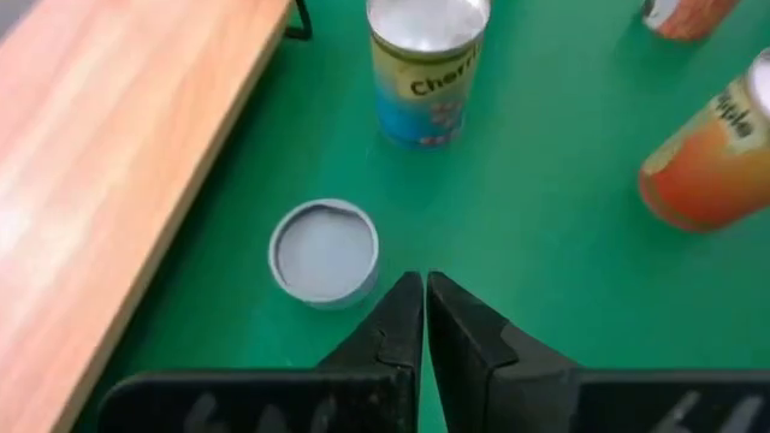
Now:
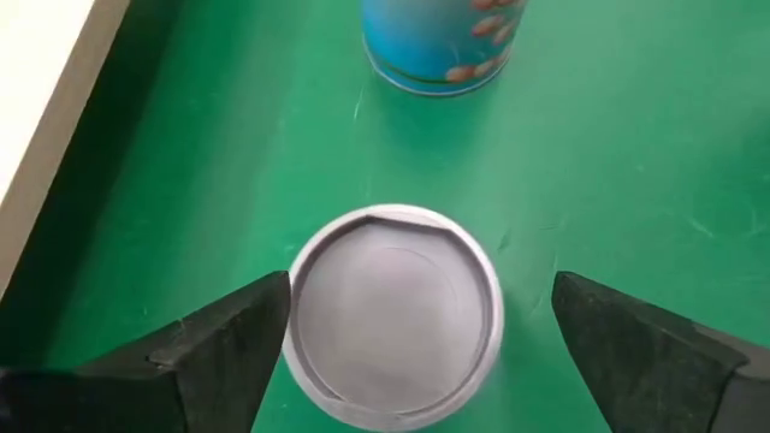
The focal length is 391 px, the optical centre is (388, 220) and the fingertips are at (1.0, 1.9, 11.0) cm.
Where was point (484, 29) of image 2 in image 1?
[438, 121]
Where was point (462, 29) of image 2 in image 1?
[426, 120]
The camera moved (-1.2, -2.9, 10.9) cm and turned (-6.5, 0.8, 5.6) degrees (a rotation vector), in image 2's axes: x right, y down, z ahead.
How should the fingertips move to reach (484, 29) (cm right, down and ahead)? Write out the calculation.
Same point in image 1: (438, 121)
Lens distortion: small
Without the rotation = (438, 121) rotated by (6.5, -0.8, -5.6) degrees = (422, 68)
Parallax in x = 422 - 484 = -62 px
Pixels from centre = 422 - 388 = 34 px
Depth = (focal length * move right - pixels from centre * move ahead) / parallax = (391 * (-1.2) - 34 * 10.9) / (-62) = (-469.2 - 370.6) / (-62) = -839.8 / (-62) = 13.5 cm
Right of the camera = (x - centre x) * depth / focal length = (484 - 388) * 13.5 / 391 = 3.3 cm
Down from the camera = (y - centre y) * depth / focal length = (29 - 220) * 13.5 / 391 = -6.6 cm
From the fingertips = (right, down, depth) - fingertips = (3.3, -6.6, 13.5) - (1.0, 1.9, 11.0) = (2.3, -8.5, 2.5) cm
Between the fingers? no
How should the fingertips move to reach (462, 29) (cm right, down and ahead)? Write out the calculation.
Same point in image 1: (426, 120)
Lens distortion: small
Without the rotation = (426, 120) rotated by (6.5, -0.8, -5.6) degrees = (409, 68)
Parallax in x = 409 - 462 = -53 px
Pixels from centre = 409 - 388 = 21 px
Depth = (focal length * move right - pixels from centre * move ahead) / parallax = (391 * (-1.2) - 21 * 10.9) / (-53) = (-469.2 - 228.9) / (-53) = -698.1 / (-53) = 13.2 cm
Right of the camera = (x - centre x) * depth / focal length = (462 - 388) * 13.2 / 391 = 2.5 cm
Down from the camera = (y - centre y) * depth / focal length = (29 - 220) * 13.2 / 391 = -6.4 cm
From the fingertips = (right, down, depth) - fingertips = (2.5, -6.4, 13.2) - (1.0, 1.9, 11.0) = (1.5, -8.3, 2.2) cm
Between the fingers? no
